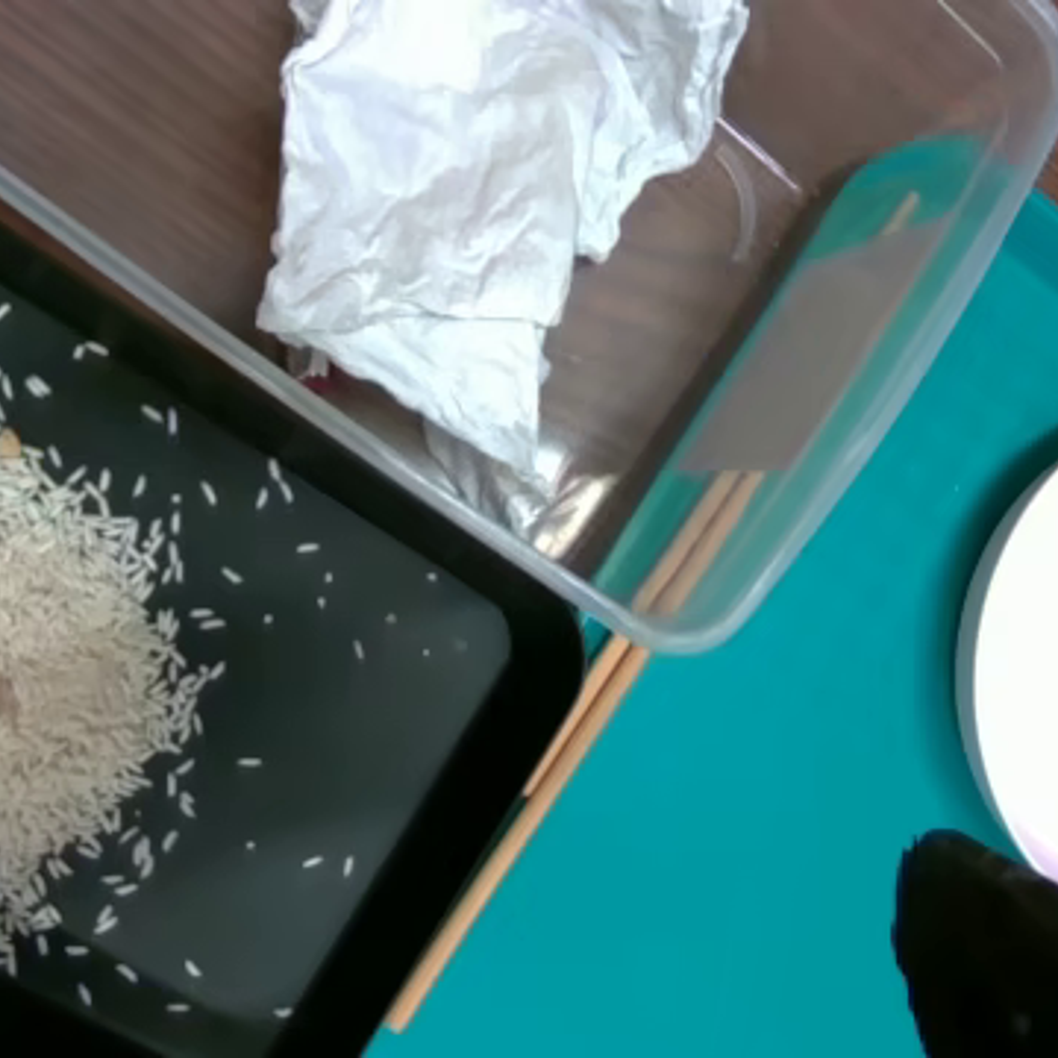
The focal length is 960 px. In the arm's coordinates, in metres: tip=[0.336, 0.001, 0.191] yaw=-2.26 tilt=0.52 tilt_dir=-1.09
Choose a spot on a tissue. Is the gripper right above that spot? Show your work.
Tissue: pixel (492, 116)
Where the gripper would land: (305, 653)
Gap right in the image ≈ 0.043 m
Gap up in the image ≈ 0.146 m
Image right, in the arm's axes = (cos(yaw), sin(yaw)) = (cos(-2.26), sin(-2.26)) = (-0.636, -0.772)
Image up, in the arm's axes = (-sin(yaw), cos(yaw)) = (0.772, -0.636)
Move = gap right * image right + gap up * image up = 0.043 * (-0.636, -0.772) + 0.146 * (0.772, -0.636) = (0.085, -0.126) m
New position = tip + move = (0.336, 0.001) + (0.085, -0.126) = (0.421, -0.125) m
Distance to move = sqrt(0.085^2 + (-0.126)^2) = 0.152 m
Lined up (within 0.02 m)? 0.152 >= 0.02, so no
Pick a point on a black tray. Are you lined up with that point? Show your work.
Black tray: pixel (401, 739)
Where the gripper would land: (305, 653)
Gap right in the image ≈ 0.029 m
Gap up in the image ≈ -0.026 m
Image right, in the arm's axes = (cos(yaw), sin(yaw)) = (cos(-2.26), sin(-2.26)) = (-0.636, -0.772)
Image up, in the arm's axes = (-sin(yaw), cos(yaw)) = (0.772, -0.636)
Move = gap right * image right + gap up * image up = 0.029 * (-0.636, -0.772) + (-0.026) * (0.772, -0.636) = (-0.039, -0.006) m
New position = tip + move = (0.336, 0.001) + (-0.039, -0.006) = (0.297, -0.005) m
Distance to move = sqrt((-0.039)^2 + (-0.006)^2) = 0.039 m
Lined up (within 0.02 m)? 0.039 >= 0.02, so no
